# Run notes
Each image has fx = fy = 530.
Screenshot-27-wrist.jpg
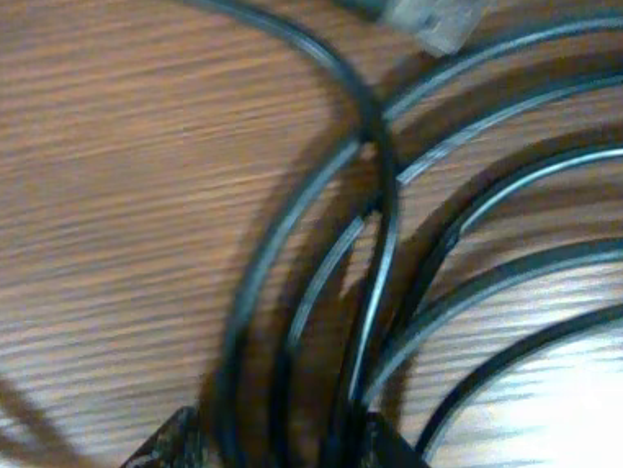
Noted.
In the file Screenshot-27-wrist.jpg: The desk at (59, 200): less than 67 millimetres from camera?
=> No
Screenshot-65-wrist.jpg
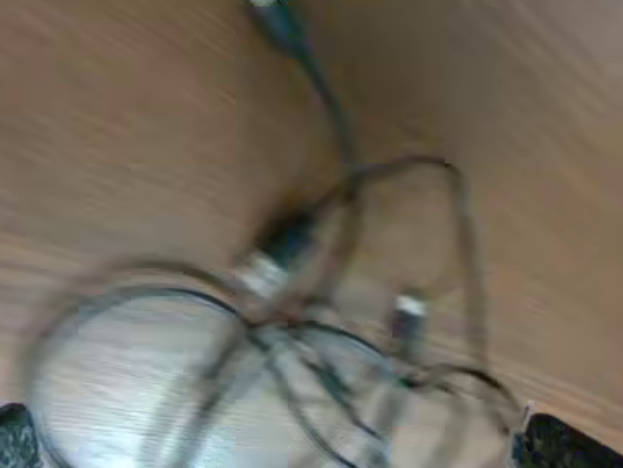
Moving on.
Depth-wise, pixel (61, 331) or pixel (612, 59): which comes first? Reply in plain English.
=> I'd say pixel (61, 331).
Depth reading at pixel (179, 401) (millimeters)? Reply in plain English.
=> It's about 201 millimetres away.
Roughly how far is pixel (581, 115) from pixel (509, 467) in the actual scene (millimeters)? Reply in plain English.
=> Close to 235 millimetres.
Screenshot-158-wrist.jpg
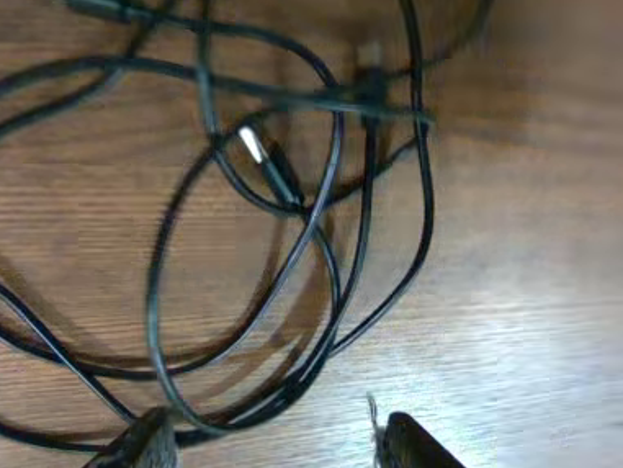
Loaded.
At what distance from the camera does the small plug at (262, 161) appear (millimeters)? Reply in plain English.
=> Close to 184 millimetres.
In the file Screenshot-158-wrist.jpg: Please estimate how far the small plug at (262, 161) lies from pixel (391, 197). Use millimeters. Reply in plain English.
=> Straight line: 53 millimetres.
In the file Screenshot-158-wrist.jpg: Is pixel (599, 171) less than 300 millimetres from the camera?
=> Yes
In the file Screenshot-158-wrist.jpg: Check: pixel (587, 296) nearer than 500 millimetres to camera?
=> Yes
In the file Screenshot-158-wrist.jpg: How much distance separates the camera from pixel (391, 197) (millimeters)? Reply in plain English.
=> It's 204 millimetres away.
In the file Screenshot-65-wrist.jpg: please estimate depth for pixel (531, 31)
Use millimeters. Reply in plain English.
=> 238 millimetres, roughly.
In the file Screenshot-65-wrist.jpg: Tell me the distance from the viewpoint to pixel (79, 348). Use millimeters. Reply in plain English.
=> The depth is 173 millimetres.
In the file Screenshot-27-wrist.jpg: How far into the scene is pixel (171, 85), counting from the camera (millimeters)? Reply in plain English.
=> It's about 91 millimetres away.
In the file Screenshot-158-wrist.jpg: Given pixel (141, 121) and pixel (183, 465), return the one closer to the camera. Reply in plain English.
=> I'd say pixel (141, 121).
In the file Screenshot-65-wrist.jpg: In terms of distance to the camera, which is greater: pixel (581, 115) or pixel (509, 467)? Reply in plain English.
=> It would be pixel (509, 467).
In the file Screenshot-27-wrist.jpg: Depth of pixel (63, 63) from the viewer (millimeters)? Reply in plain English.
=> I'd say 89 millimetres.
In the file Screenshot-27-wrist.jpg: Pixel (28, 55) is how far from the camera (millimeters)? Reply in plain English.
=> The camera is 89 millimetres from pixel (28, 55).
